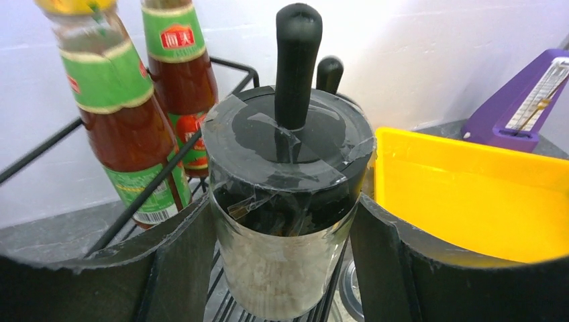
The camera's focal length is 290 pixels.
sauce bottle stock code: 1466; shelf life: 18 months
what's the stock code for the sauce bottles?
the stock code for the sauce bottles is 1466.
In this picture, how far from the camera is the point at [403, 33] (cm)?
41.8
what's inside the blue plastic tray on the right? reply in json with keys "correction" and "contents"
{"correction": "the tray on the right is yellow, not blue", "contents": "nothing visible"}
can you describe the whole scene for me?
a dark gripper reaches in from the bottom around a round container with a black top, with black handles sticking up by it. bottles of reddish-brown sauce with green labels stand by a black wire rack on the left, and a yellow tray and a purple object are on the right. behind it all is a plain pale wall.
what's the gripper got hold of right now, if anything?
it looks like it's gripping or touching a round container with a black top and a silvery lower part.
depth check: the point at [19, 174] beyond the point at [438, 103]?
no
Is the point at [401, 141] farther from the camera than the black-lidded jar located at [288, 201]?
yes
